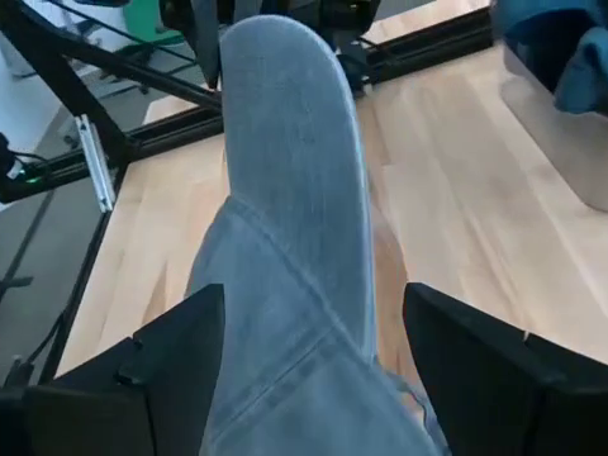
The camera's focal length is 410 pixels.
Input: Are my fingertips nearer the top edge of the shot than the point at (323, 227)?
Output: No.
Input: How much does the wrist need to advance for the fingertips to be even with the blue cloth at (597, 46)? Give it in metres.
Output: 0.226 meters.
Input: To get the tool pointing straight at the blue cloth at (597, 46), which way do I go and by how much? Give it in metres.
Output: Right by 0.215 meters, then up by 0.076 meters.
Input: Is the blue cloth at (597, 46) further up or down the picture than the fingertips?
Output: Up.
